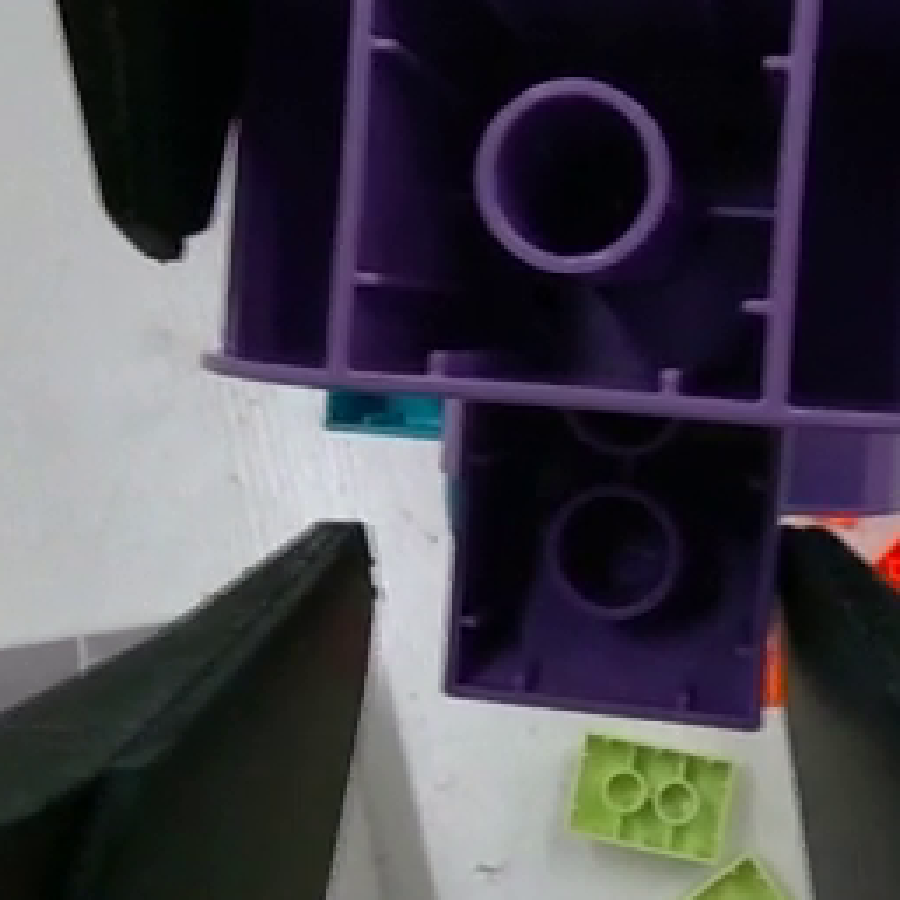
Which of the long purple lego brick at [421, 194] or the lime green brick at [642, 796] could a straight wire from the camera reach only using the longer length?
the lime green brick
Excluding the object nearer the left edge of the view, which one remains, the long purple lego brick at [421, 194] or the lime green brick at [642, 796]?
the lime green brick
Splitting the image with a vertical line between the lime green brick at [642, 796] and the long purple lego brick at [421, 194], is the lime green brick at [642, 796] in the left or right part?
right
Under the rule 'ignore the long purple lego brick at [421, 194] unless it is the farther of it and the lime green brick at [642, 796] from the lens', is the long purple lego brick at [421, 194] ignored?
yes
